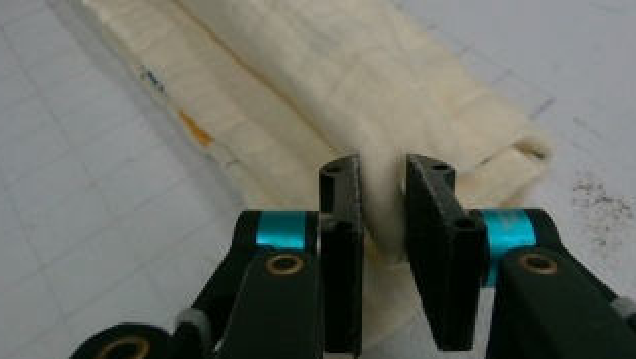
How far apart, point to point, are point column 51, row 116 and point column 273, row 74 in centimeters? Just the number.
Answer: 9.2
Estimate depth: the cloth at column 313, row 47. [centimeters] Just the number.
Answer: 13.3
How far away does point column 51, row 116 sit from the point where this was shot in centimeters? Just the number.
Answer: 17.1
How far into the scene is point column 598, row 189, counting from the camera in centimeters? Just the number.
Answer: 13.2
How far into the scene is point column 273, row 74, counting from the camera in centimeters? Just the number.
Answer: 14.1
